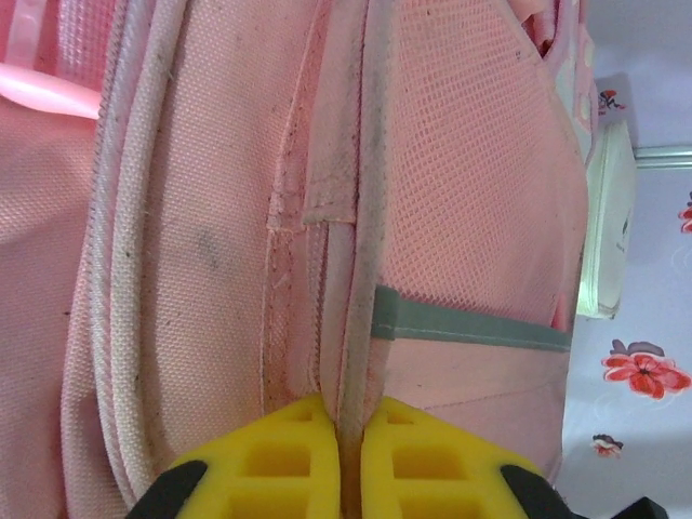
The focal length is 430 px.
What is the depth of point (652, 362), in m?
0.685
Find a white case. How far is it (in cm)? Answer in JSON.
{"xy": [613, 167], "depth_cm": 46.6}
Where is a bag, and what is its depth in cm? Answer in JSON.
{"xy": [318, 195], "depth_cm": 8.3}
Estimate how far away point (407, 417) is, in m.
0.078
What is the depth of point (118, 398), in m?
0.081
